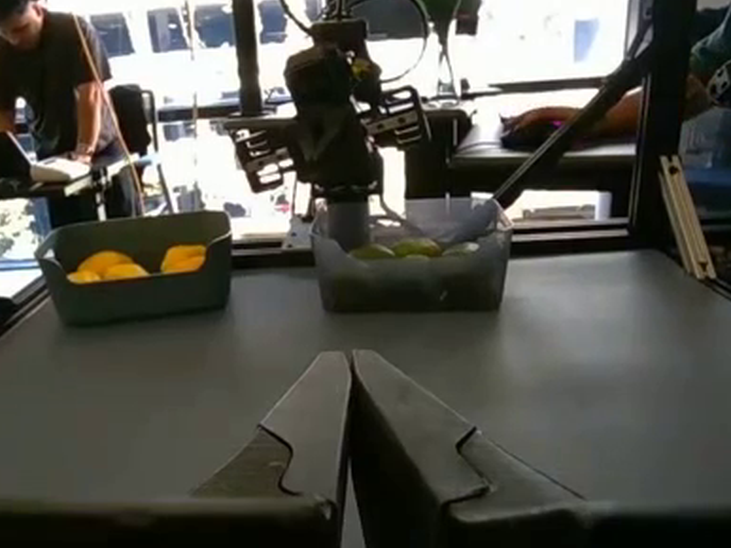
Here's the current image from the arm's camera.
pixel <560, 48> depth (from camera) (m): 3.27
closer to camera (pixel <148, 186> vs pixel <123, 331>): pixel <123, 331>
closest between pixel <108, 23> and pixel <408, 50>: pixel <408, 50>
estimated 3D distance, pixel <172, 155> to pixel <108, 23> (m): 0.77
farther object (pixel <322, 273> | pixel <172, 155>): pixel <172, 155>
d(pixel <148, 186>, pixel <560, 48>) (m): 2.21
